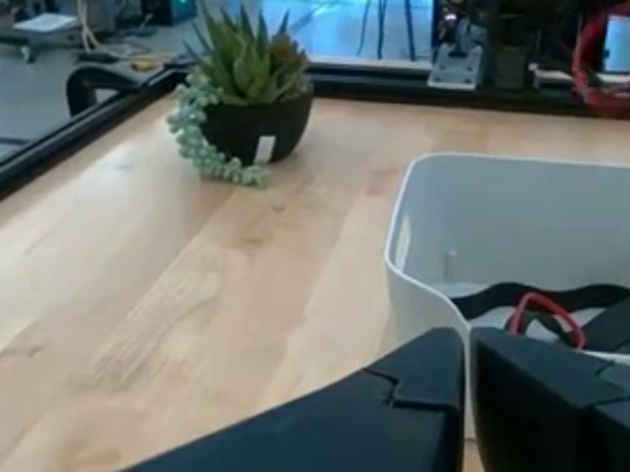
Q1. Which sits in front relative to the camera, the spot at x=577, y=446 or the spot at x=276, y=61?
(A) the spot at x=276, y=61
(B) the spot at x=577, y=446
A1. (B) the spot at x=577, y=446

Q2. Can you tell if the bin at x=597, y=228 is more than 20 cm away from the camera?
(A) No
(B) Yes
A2. (B) Yes

Q3. checking depth order, the spot at x=502, y=261 or the spot at x=386, y=431 nearer the camera?
(A) the spot at x=386, y=431
(B) the spot at x=502, y=261
A3. (A) the spot at x=386, y=431

Q4. Find the distance between the spot at x=386, y=431 and the bin at x=597, y=228.
(A) 329.8 cm
(B) 33.6 cm
(C) 71.9 cm
(D) 154.0 cm
A4. (B) 33.6 cm

Q5. Range to the spot at x=529, y=259?
(A) 62.4 cm
(B) 37.6 cm
(C) 22.7 cm
A5. (B) 37.6 cm

Q6. Which is the more distant of the spot at x=556, y=280 and the spot at x=496, y=59?
(A) the spot at x=496, y=59
(B) the spot at x=556, y=280
A6. (A) the spot at x=496, y=59

Q7. Taking depth into account, what's the distance between the spot at x=556, y=280 and the spot at x=502, y=261?
(A) 5.4 cm
(B) 3.3 cm
A7. (B) 3.3 cm

